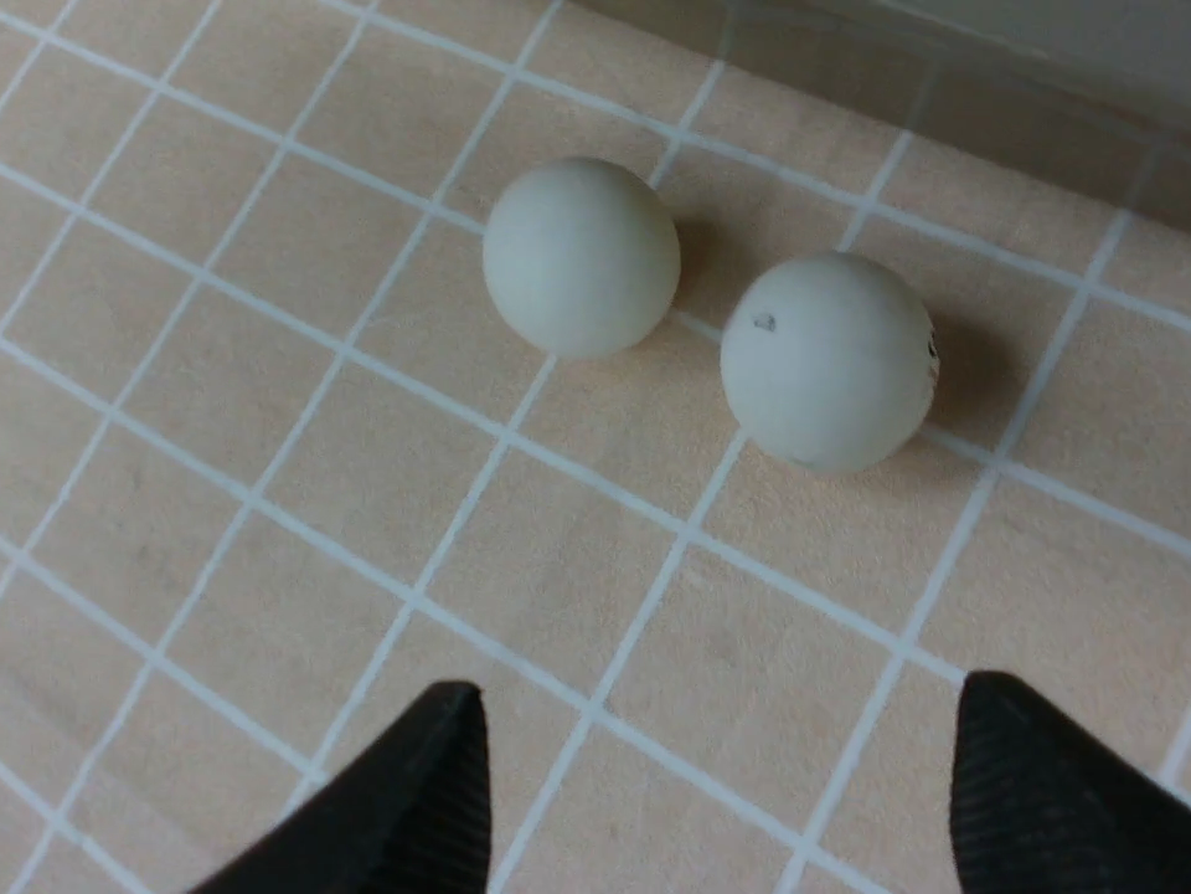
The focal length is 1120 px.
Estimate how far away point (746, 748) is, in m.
0.21
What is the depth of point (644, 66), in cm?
26.6
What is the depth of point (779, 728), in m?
0.21
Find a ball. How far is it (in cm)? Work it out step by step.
Pixel: (581, 237)
Opposite edges: (581, 158), (581, 358)
Span in pixels = 358 - 158 = 200 px
Physical span ≈ 3.9 cm
Depth = focal length · physical span / span in pixels = 1120 · 3.9 / 200 = 21.8 cm
